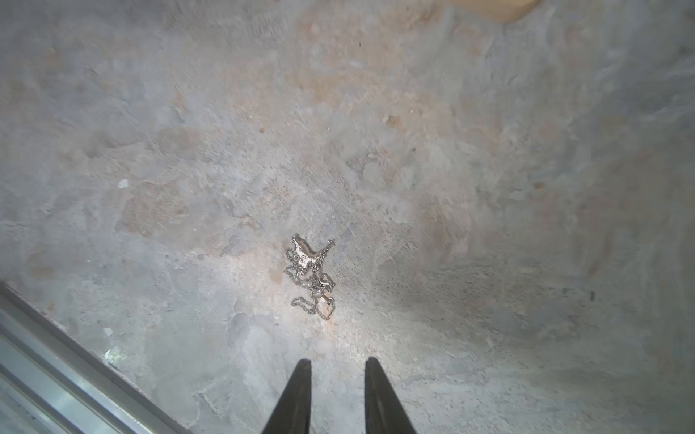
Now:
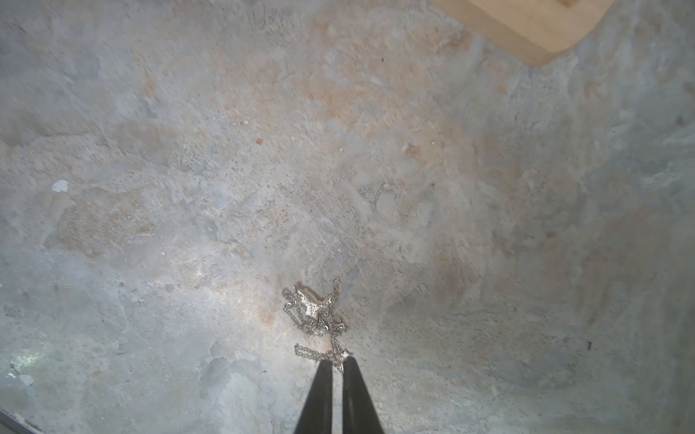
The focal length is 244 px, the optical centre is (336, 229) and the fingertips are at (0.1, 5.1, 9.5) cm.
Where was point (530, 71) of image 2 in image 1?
[504, 28]
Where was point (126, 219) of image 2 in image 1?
[168, 205]
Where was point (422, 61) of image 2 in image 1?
[396, 39]
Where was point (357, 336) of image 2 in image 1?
[353, 292]
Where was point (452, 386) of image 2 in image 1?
[446, 338]
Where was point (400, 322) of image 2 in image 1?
[392, 278]
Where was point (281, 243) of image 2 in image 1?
[284, 214]
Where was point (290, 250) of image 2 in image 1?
[292, 220]
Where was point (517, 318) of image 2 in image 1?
[508, 270]
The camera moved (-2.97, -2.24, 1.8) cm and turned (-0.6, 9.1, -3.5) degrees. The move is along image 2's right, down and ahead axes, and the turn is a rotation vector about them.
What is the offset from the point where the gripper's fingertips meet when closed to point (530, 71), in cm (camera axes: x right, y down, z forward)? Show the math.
In image 1: (504, 28)
Lens distortion: small
Without the rotation = (504, 28) rotated by (0.6, -9.1, 3.5) degrees = (464, 51)
Shift in x = 464 - 530 = -66 px
Pixels from centre = 464 - 336 = 128 px
Depth = (focal length * move right - pixels from centre * move ahead) / shift = (244 * (-2.97) - 128 * 1.8) / (-66) = (-724.68 - 230.4) / (-66) = -955.08 / (-66) = 14.5 cm
Right of the camera: about 11.6 cm
Down from the camera: about -8.8 cm
Offset = (right, down, depth) - fingertips = (11.6, -8.8, 14.5) - (0.1, 5.1, 9.5) = (11.5, -13.9, 5.0) cm
Would the fingertips close on that exact spot? no
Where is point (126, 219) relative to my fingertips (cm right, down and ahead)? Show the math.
In image 1: (168, 205)
Lens distortion: small
Without the rotation = (168, 205) rotated by (0.6, -9.1, 3.5) degrees = (105, 186)
Shift in y = 186 - 219 = -33 px
Pixels from centre = 186 - 229 = -43 px
Depth = (focal length * move down - pixels from centre * move ahead) / shift = (244 * (-2.24) - (-43) * 1.8) / (-33) = (-546.56 - (-77.4)) / (-33) = -469.16 / (-33) = 14.2 cm
Right of the camera = (x - centre x) * depth / focal length = (126 - 336) * 14.2 / 244 = -12.2 cm
Down from the camera = (y - centre y) * depth / focal length = (219 - 229) * 14.2 / 244 = -0.6 cm
Offset = (right, down, depth) - fingertips = (-12.2, -0.6, 14.2) - (0.1, 5.1, 9.5) = (-12.3, -5.7, 4.7) cm
Would the fingertips close on that exact spot? no
